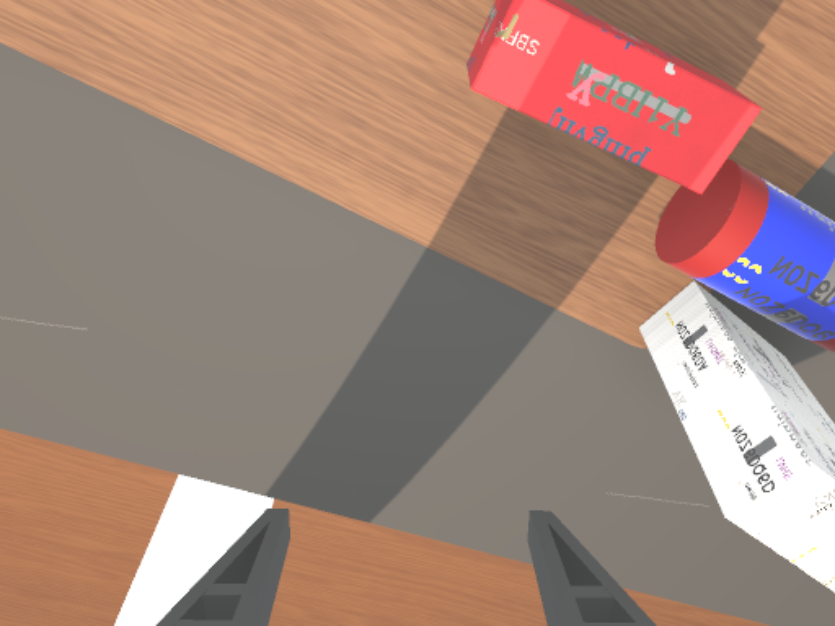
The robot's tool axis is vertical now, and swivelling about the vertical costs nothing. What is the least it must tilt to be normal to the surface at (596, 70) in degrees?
0
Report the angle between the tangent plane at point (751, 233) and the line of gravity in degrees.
72
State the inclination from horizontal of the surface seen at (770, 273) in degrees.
4
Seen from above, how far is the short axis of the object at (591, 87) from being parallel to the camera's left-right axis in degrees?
68
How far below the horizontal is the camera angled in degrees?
58
